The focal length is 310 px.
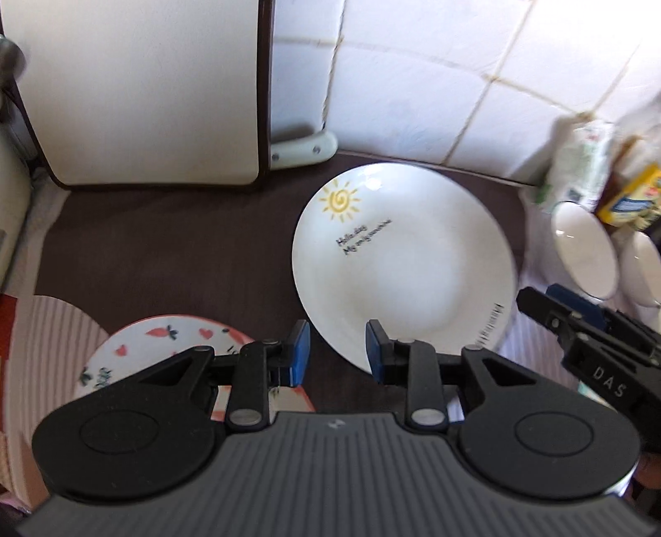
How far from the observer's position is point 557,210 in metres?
0.27

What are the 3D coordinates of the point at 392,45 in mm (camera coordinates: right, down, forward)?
(52, -188, 210)

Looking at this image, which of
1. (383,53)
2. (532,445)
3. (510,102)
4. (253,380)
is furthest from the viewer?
(510,102)

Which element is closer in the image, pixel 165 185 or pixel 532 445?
pixel 532 445

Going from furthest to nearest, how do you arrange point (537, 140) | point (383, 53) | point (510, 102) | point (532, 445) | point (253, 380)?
point (537, 140), point (510, 102), point (383, 53), point (253, 380), point (532, 445)

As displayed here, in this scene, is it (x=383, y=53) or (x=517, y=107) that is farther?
(x=517, y=107)

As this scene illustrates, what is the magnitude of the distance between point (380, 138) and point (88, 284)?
1.089 feet

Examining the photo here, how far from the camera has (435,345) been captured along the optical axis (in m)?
0.24

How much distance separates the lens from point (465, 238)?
0.887 ft

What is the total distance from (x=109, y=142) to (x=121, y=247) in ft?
0.34

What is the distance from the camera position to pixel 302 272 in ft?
0.78

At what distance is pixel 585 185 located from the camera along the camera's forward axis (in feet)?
0.91

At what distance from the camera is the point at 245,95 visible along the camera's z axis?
0.681ft

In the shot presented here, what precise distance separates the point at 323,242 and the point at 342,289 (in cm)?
4.2

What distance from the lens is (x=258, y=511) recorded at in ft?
0.13

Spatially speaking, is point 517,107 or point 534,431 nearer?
point 534,431

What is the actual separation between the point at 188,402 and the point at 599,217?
51.5 centimetres

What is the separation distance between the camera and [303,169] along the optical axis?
305 millimetres

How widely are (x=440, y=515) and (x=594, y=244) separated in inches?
14.95

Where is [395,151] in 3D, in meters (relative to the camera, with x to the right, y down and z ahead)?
(0.072, -0.130, 0.325)

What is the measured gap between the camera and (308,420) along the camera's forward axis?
6.4 centimetres

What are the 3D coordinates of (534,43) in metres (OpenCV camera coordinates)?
(0.186, -0.203, 0.182)

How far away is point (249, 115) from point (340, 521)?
0.26 metres
